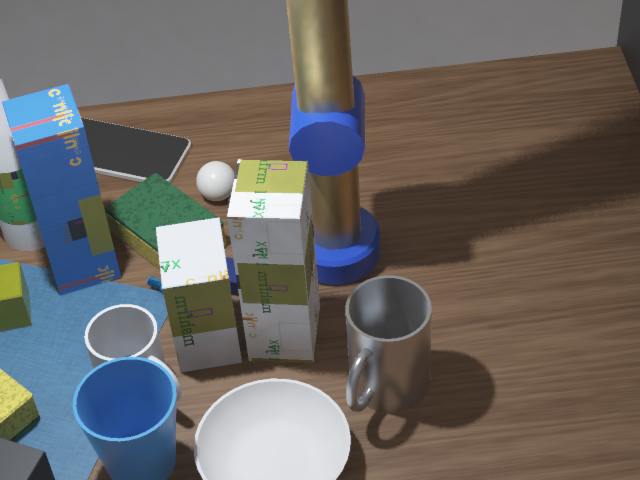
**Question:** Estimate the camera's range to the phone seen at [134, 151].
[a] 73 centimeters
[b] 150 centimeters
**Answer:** [b] 150 centimeters

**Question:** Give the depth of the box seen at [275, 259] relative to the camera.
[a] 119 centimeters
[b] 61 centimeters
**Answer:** [a] 119 centimeters

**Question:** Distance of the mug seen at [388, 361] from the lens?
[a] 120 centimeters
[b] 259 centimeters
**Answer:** [a] 120 centimeters

